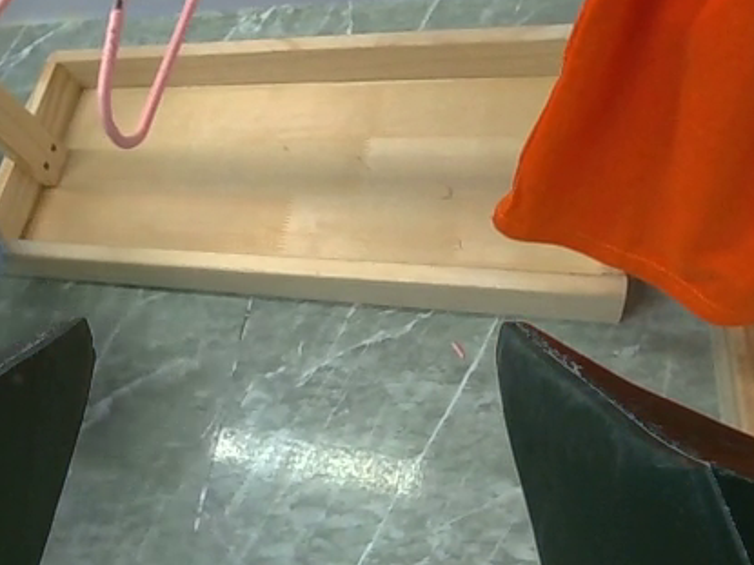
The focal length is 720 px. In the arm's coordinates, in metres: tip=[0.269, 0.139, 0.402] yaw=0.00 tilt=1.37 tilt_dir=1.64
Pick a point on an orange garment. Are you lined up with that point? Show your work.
Orange garment: pixel (702, 71)
Where the gripper would land if lowered vertically: (489, 536)
Gap right in the image ≈ 0.121 m
Gap up in the image ≈ 0.127 m
Image right, in the arm's axes = (cos(yaw), sin(yaw)) = (cos(0.00), sin(0.00)) = (1.000, 0.000)
Image up, in the arm's axes = (-sin(yaw), cos(yaw)) = (0.000, 1.000)
Move = gap right * image right + gap up * image up = 0.121 * (1.000, 0.000) + 0.127 * (0.000, 1.000) = (0.121, 0.127) m
Target = tip + move = (0.269, 0.139) + (0.121, 0.127) = (0.390, 0.266) m
Length of the move = sqrt(0.121^2 + 0.127^2) = 0.175 m
Lined up (within 0.02 m)? 0.175 >= 0.02, so no
